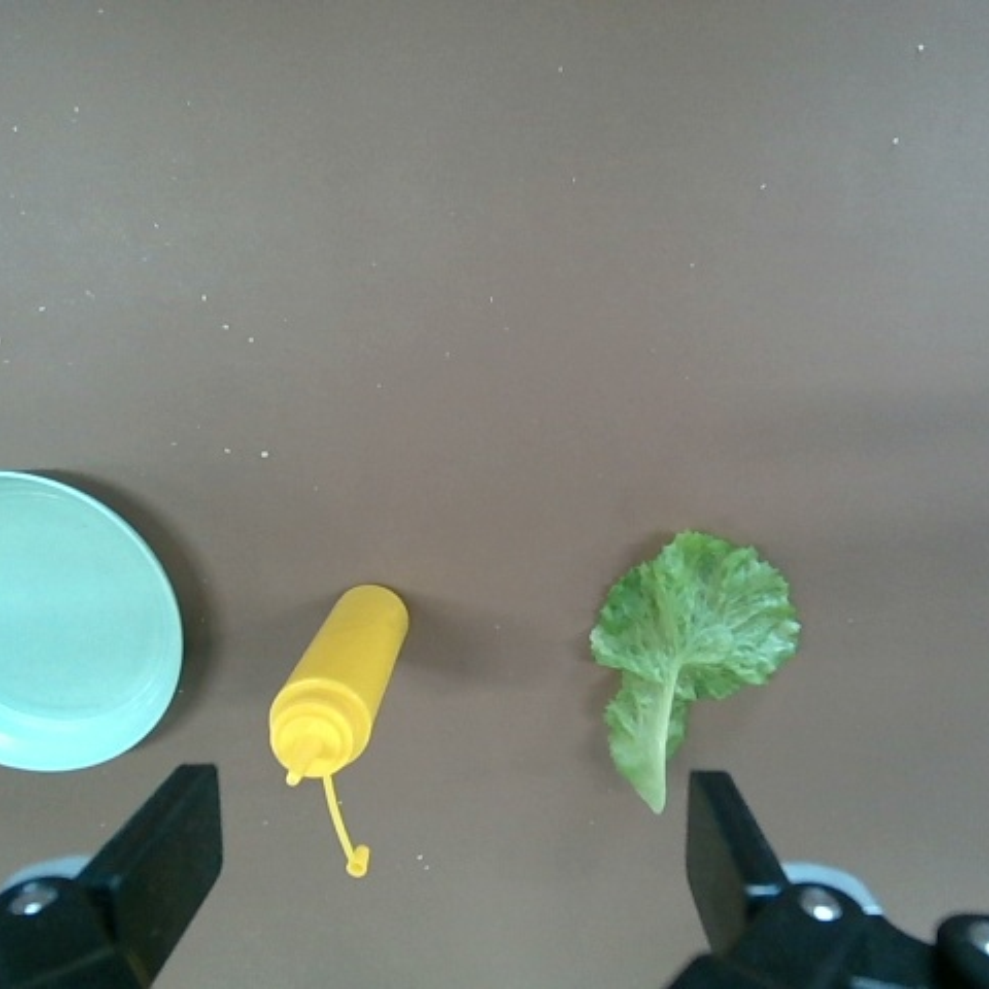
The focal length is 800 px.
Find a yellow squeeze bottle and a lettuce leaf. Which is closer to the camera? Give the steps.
Yellow squeeze bottle: pixel (324, 709), depth ≈ 35.4 cm
Lettuce leaf: pixel (699, 623), depth ≈ 47.9 cm
Compare the depths: 35.4 < 47.9
Closer to the camera: yellow squeeze bottle
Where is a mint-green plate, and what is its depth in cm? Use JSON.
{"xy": [21, 612], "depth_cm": 50.5}
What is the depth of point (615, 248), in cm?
44.2
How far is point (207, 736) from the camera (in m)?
0.53
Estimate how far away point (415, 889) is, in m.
0.55
